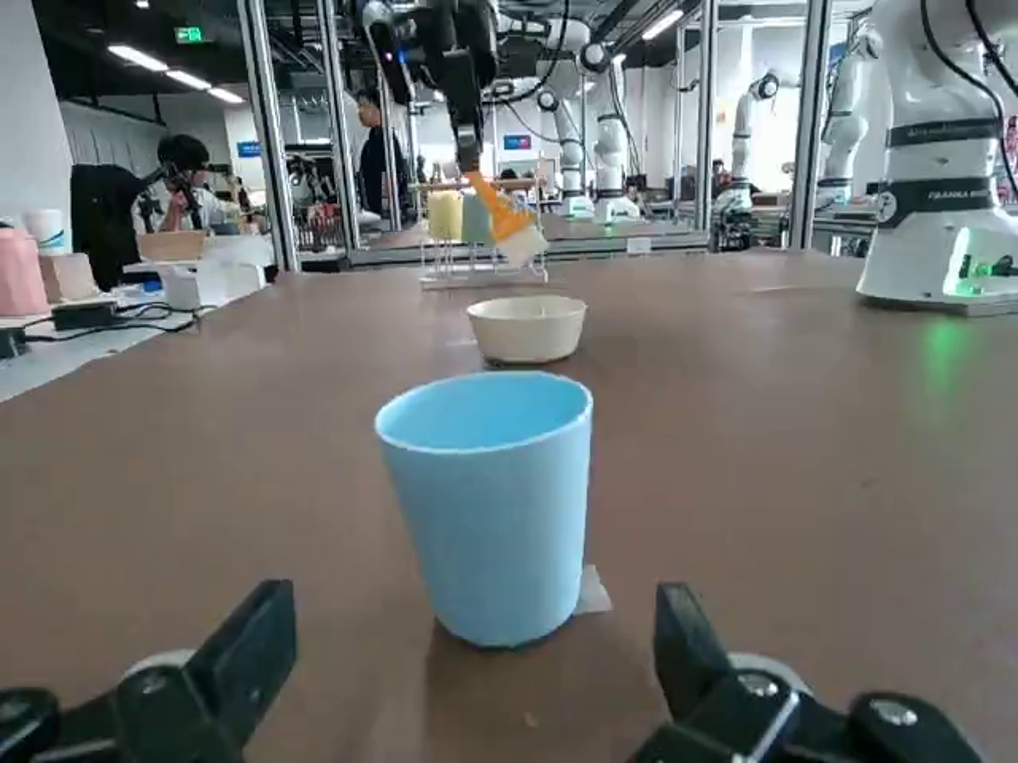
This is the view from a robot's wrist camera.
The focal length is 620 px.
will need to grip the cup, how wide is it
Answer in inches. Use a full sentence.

To grasp the cup, the gripper must open about 2.6 inches.

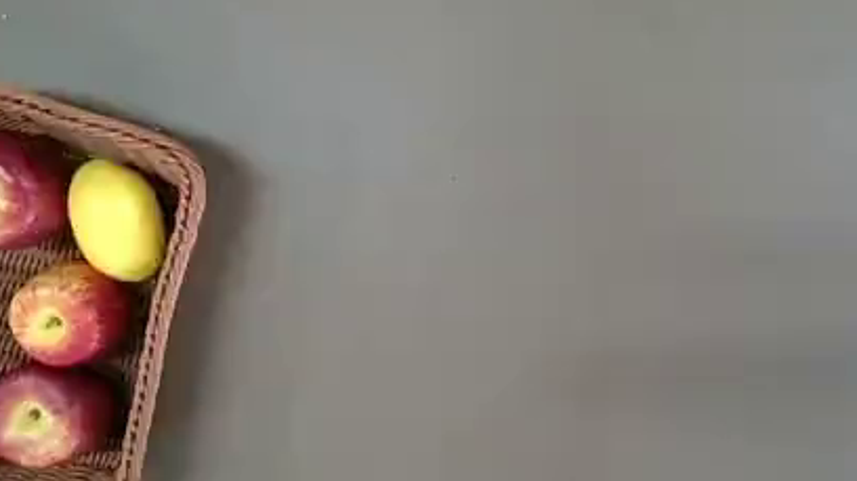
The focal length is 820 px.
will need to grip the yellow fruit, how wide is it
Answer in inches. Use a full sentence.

To grasp the yellow fruit, the gripper must open about 2.4 inches.

